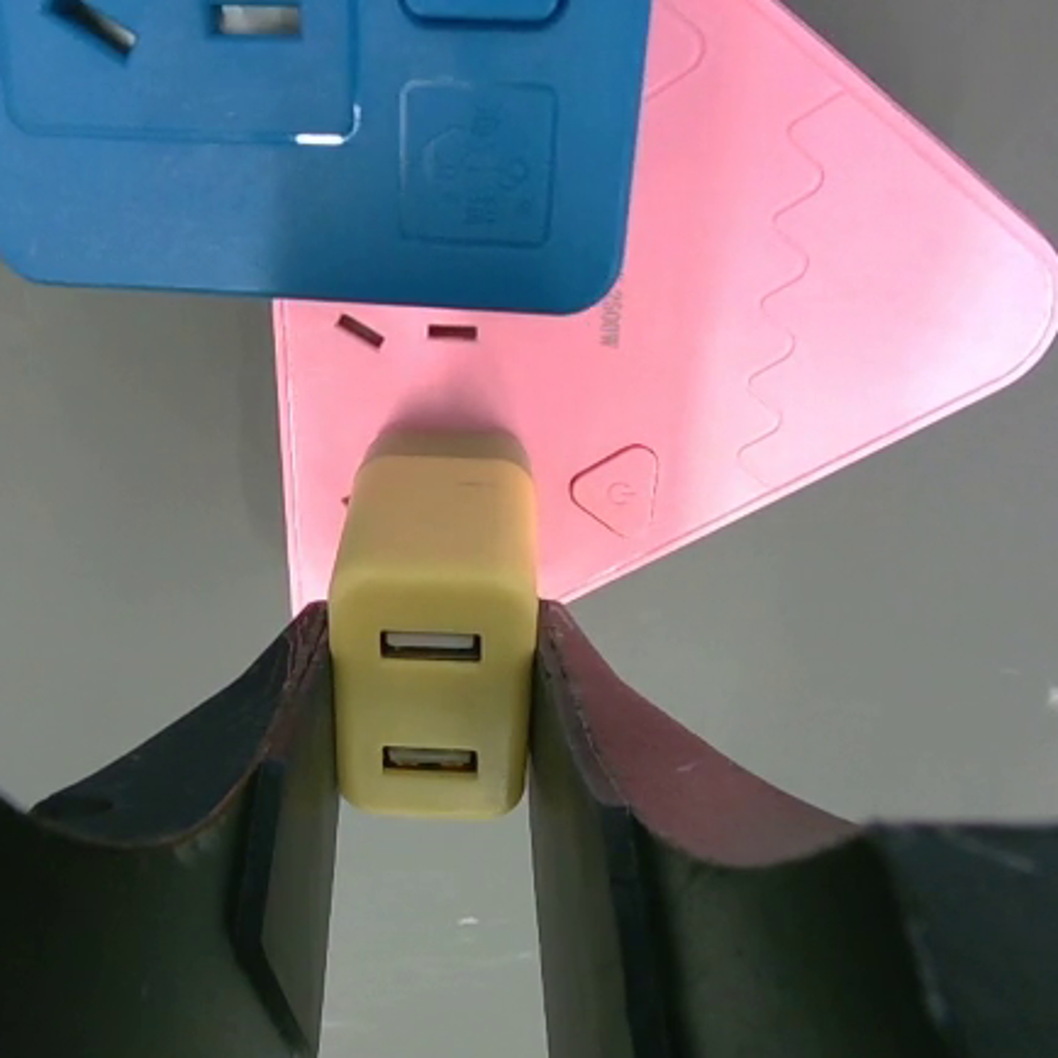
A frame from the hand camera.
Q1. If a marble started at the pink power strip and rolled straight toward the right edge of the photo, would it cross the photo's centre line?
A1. No

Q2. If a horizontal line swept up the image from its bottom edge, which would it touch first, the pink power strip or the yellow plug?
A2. The yellow plug

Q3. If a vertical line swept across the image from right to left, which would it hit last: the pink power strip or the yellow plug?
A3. The yellow plug

